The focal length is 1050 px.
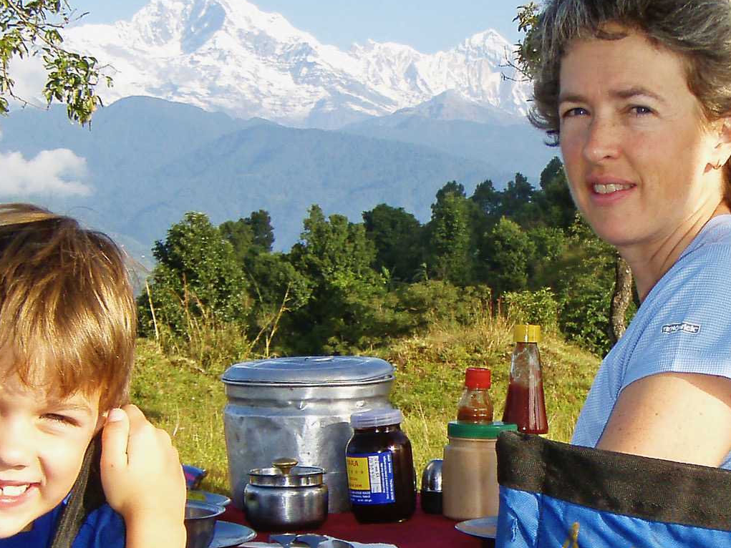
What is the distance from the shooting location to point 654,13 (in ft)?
5.63

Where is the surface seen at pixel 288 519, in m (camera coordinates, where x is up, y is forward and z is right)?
(-0.49, 2.12, -0.15)

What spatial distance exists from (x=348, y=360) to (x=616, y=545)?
1.37 m

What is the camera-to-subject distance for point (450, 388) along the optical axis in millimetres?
13820

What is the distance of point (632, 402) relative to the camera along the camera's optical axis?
1.32m

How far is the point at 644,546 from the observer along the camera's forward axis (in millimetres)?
1220

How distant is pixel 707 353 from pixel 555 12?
0.82 metres

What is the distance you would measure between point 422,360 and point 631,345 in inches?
547

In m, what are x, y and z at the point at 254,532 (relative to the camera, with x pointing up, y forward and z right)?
(-0.50, 2.08, -0.21)

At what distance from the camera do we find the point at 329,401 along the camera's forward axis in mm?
2359

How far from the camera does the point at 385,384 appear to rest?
2.46 meters

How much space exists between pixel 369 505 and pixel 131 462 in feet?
3.09

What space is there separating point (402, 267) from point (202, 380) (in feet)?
221

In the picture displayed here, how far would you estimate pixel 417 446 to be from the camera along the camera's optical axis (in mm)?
6699

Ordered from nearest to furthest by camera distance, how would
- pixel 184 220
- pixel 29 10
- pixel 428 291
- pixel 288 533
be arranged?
pixel 288 533 → pixel 29 10 → pixel 428 291 → pixel 184 220

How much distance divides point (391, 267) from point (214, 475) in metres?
74.0

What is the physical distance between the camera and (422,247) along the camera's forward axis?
255 ft

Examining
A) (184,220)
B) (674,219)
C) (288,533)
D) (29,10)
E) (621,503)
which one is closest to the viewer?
(621,503)

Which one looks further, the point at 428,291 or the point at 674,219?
the point at 428,291

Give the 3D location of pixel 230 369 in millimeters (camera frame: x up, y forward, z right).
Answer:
(-212, 2404, -291)

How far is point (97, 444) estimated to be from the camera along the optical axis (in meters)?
1.44

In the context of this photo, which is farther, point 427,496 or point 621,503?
point 427,496

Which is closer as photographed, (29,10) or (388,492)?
(388,492)
